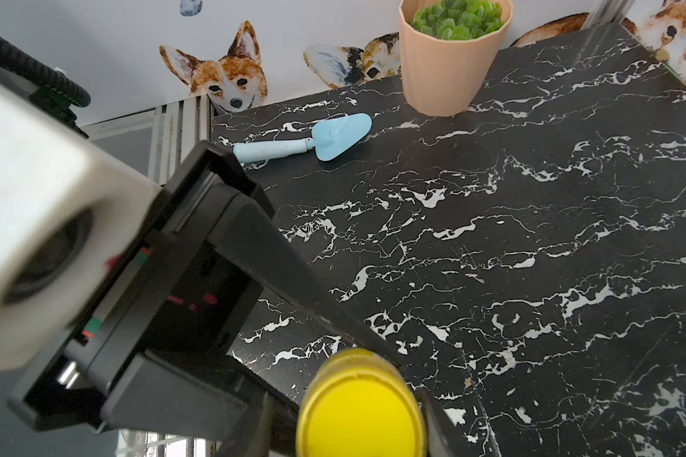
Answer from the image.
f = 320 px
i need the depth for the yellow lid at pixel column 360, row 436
approximately 7.9 centimeters
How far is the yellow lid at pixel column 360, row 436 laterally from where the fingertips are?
0.3 centimeters right
